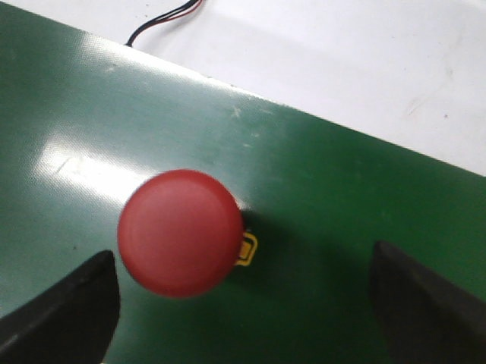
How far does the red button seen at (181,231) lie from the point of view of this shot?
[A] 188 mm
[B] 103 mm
B
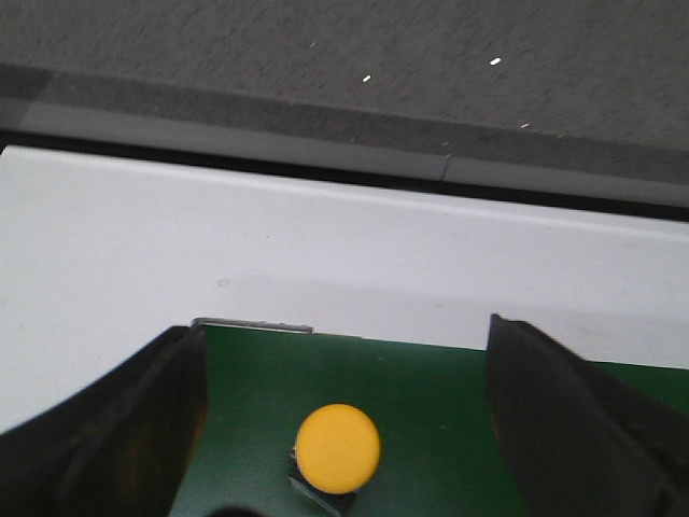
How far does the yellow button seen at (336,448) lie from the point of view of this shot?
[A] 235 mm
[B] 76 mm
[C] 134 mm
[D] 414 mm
A
